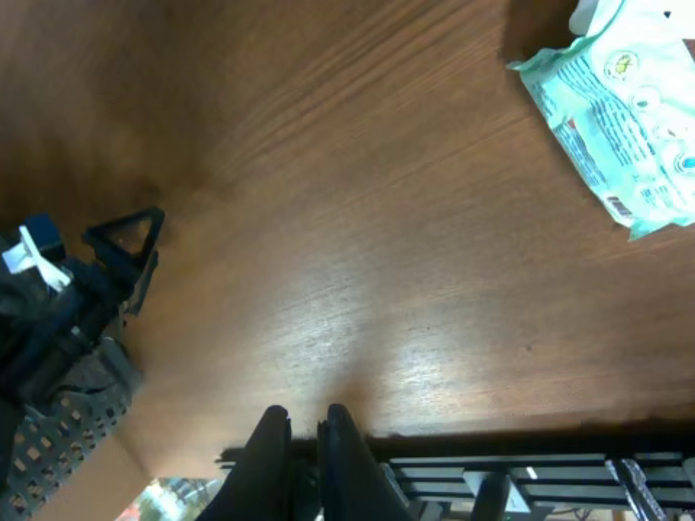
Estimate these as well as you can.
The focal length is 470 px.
Would you say point column 550, row 146 sits under 560 mm away from the camera?
Yes
dist point column 16, row 28 to point column 327, row 345 in mm?
486 mm
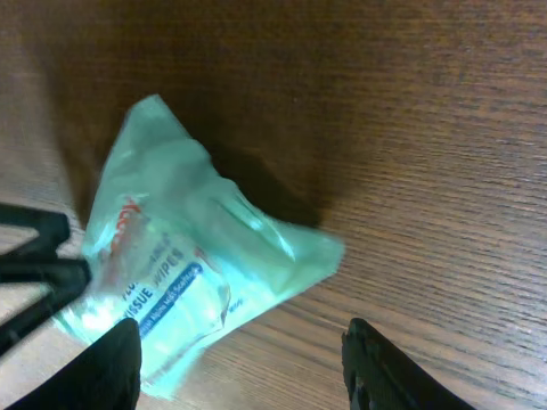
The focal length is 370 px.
Would you say point column 99, row 24 sits under 300 mm away from the camera?
Yes
dist point column 422, row 30 to point column 127, row 132 in mm?
94 mm
